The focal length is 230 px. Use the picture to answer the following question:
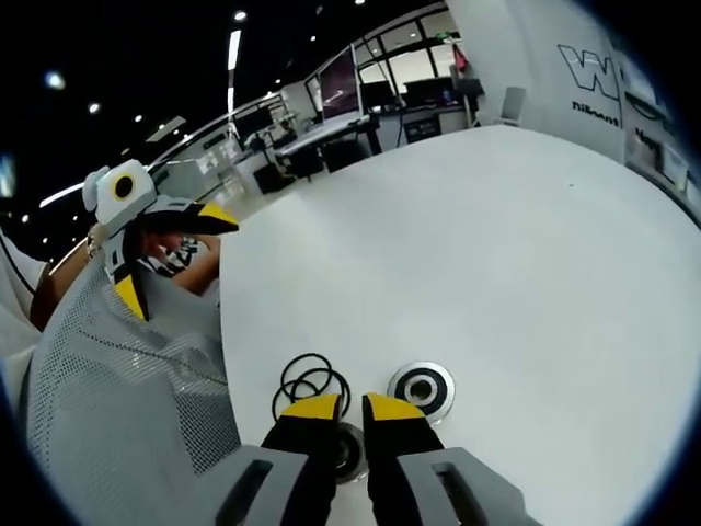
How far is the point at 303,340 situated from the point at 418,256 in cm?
13.8

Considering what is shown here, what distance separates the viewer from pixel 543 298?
0.150 meters

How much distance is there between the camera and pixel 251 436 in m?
0.141

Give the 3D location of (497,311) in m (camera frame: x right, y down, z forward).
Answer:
(0.116, 0.027, 0.160)

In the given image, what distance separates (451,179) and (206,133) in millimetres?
4787

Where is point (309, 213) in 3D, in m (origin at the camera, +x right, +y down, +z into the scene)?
(-0.077, -0.112, 0.389)

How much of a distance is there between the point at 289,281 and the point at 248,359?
0.104 m

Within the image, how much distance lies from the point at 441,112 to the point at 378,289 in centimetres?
211.2

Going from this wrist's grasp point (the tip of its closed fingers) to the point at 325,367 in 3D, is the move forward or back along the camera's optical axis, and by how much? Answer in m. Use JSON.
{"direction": "forward", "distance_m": 0.047}

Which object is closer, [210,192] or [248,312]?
[248,312]

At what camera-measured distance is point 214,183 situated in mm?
3602

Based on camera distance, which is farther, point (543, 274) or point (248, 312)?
point (248, 312)

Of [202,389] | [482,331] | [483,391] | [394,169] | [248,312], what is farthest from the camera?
[394,169]

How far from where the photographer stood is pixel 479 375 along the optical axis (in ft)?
0.435

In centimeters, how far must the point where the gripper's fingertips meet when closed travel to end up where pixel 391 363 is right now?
4.3

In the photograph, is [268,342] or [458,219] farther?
[458,219]

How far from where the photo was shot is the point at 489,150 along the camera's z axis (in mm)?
413

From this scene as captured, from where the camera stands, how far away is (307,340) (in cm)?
19.7

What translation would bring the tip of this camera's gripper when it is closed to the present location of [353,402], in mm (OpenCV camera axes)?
(-4, 26, 22)

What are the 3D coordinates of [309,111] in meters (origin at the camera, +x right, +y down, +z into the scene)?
(-0.870, -3.286, 3.671)

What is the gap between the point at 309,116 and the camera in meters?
3.734

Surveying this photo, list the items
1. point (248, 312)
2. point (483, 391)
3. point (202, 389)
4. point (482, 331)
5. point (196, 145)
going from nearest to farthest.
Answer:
point (483, 391) → point (482, 331) → point (202, 389) → point (248, 312) → point (196, 145)

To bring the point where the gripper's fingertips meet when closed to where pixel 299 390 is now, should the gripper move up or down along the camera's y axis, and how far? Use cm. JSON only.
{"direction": "down", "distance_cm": 2.7}

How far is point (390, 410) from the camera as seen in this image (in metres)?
0.084

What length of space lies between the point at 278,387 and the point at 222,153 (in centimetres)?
462.3

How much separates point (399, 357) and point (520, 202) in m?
0.267

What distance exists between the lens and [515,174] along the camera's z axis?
30.2 cm
